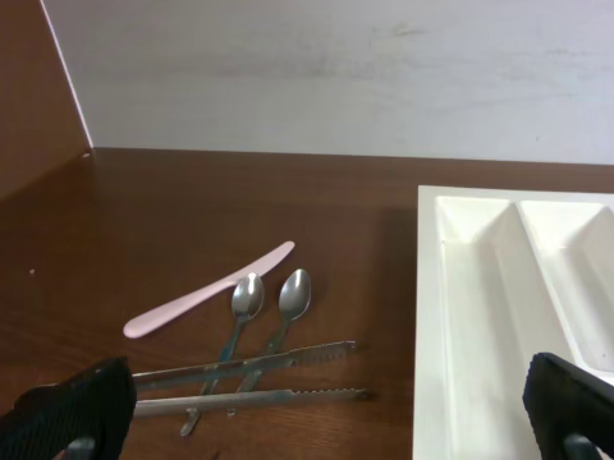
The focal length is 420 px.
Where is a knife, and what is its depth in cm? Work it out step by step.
Location: (145, 323)
Opposite edges: (124, 334), (291, 250)
Span in the image = √((291 − 124)² + (334 − 250)²) = 187 px
Physical span ≈ 16.7 cm
Depth = focal length × physical span ÷ span in the image = 420 × 16.7 ÷ 187 = 37.5 cm
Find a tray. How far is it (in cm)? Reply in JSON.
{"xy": [545, 280], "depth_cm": 30.1}
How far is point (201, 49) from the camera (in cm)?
58.0
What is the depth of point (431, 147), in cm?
59.3
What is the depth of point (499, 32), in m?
0.502
